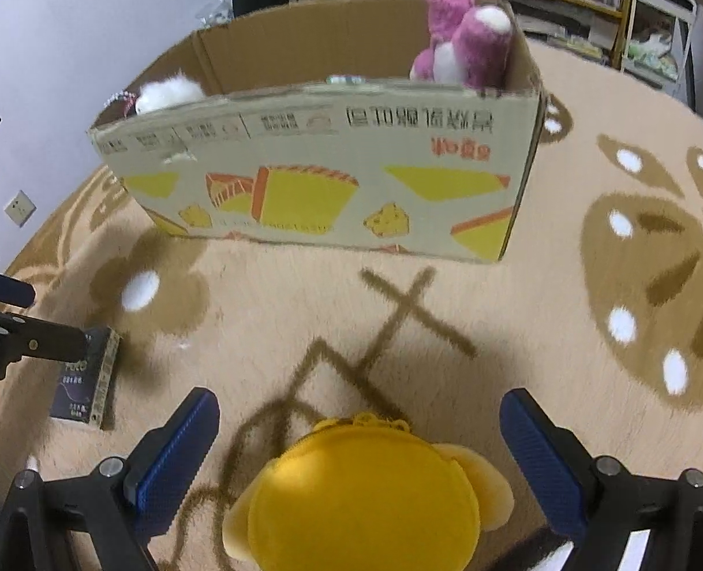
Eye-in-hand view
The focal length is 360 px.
the spot at (120, 73) to the pink-and-white plush bear at (465, 41) dist	116.4 cm
shallower of the pink-and-white plush bear at (465, 41) and the spot at (537, 535)	The spot at (537, 535)
depth order the white fluffy toy at (168, 90) vs the spot at (170, 108) - farther	The white fluffy toy at (168, 90)
measured distance the open cardboard box at (326, 180) to the spot at (174, 258)	14.0 cm
spatial distance the spot at (170, 108) to the white fluffy toy at (168, 90)	4.8 cm
the spot at (273, 262) distance from viewpoint	21.9 cm
the spot at (120, 73) z-depth	80.5 cm
